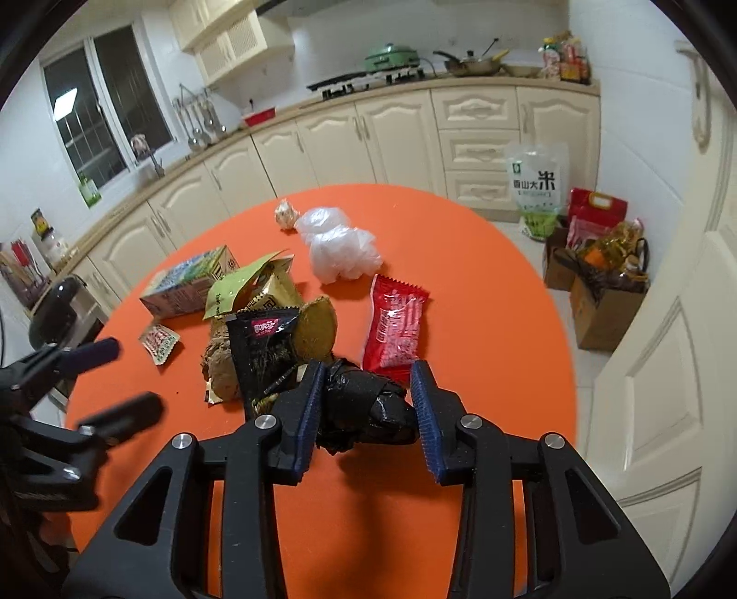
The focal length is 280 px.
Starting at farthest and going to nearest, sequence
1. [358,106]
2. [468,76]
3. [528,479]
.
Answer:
[358,106]
[468,76]
[528,479]

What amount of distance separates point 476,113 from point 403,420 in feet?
4.453

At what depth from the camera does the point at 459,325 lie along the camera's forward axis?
0.528 ft

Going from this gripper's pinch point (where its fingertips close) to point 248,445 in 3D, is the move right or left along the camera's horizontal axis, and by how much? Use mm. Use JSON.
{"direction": "left", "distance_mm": 33}

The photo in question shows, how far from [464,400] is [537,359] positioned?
47 millimetres

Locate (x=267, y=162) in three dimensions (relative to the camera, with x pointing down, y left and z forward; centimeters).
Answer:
(-87.2, 64.3, 164.5)

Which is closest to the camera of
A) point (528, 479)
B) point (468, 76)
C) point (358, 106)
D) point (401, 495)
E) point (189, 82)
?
point (528, 479)

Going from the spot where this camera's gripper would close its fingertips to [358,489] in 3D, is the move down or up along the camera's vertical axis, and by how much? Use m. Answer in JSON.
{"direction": "down", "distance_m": 0.051}

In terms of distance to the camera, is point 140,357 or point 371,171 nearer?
point 140,357

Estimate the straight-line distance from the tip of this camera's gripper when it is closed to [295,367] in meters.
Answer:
0.034

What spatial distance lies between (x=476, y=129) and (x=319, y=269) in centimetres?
126.7

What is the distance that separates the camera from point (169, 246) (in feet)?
3.956

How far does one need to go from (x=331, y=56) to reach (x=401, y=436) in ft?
7.078

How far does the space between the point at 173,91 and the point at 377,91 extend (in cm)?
155.6

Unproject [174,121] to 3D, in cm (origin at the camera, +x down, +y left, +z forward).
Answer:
(-125.8, 138.2, 141.6)

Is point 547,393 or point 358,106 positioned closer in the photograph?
point 547,393

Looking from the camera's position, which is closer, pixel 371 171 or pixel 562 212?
pixel 562 212

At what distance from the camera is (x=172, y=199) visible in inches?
45.88

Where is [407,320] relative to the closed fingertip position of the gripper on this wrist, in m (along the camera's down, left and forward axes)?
(-0.022, -0.023, 0.033)

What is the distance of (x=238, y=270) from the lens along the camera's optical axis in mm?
203

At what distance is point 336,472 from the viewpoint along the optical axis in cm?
11.5

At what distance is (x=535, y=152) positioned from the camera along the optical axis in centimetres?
97.1

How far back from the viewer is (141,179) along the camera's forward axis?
130.1cm

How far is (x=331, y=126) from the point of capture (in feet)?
4.406

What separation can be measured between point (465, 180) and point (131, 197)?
2.002 m

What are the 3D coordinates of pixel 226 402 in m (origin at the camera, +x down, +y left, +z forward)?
(0.069, 0.090, 0.159)

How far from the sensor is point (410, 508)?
0.095 meters
